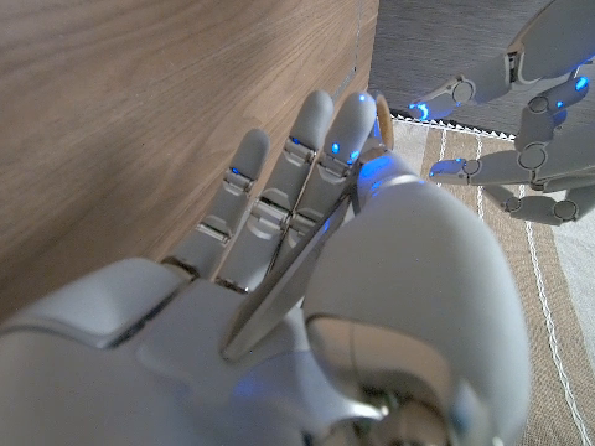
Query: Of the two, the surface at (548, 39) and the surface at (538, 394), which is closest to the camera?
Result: the surface at (548, 39)
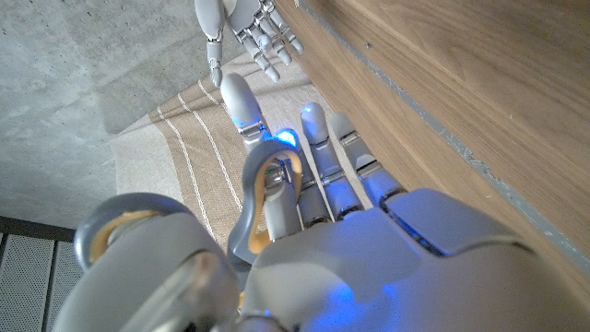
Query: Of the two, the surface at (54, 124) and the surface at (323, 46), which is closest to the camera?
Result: the surface at (323, 46)
